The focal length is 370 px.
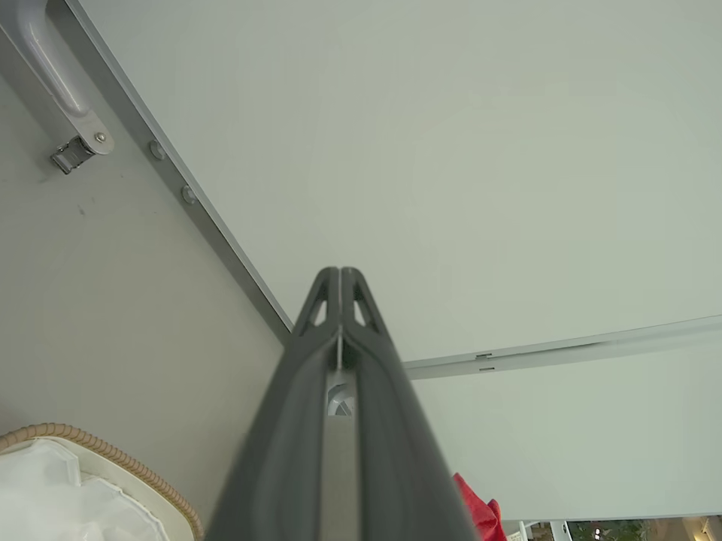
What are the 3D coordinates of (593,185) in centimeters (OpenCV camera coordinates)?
(36.8, -13.5, 60.1)

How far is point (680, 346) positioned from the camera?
81.7 cm

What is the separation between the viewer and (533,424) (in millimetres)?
1051

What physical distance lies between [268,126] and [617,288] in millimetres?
709

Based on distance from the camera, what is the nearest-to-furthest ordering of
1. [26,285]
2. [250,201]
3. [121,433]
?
[26,285]
[121,433]
[250,201]

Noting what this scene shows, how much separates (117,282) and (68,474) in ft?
0.95

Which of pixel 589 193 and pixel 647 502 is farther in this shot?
pixel 647 502

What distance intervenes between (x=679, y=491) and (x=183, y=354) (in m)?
1.58

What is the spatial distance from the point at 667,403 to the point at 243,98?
1181mm

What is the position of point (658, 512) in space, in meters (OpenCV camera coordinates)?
(0.999, 0.814, 1.274)

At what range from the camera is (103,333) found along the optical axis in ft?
1.64

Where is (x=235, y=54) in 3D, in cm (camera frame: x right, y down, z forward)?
(-18.2, -31.6, 50.3)

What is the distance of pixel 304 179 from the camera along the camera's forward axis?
0.63 meters

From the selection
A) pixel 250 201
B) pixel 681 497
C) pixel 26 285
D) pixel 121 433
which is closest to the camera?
pixel 26 285

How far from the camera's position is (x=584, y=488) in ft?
4.14

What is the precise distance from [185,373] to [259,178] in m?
0.38

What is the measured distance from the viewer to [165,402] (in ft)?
1.90

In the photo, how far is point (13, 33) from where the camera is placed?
368 millimetres

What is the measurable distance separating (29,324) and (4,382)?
7.2cm

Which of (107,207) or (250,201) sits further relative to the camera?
(250,201)

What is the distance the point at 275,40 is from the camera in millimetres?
491

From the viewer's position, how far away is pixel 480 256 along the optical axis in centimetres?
70.7

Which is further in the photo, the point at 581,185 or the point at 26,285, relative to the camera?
the point at 581,185
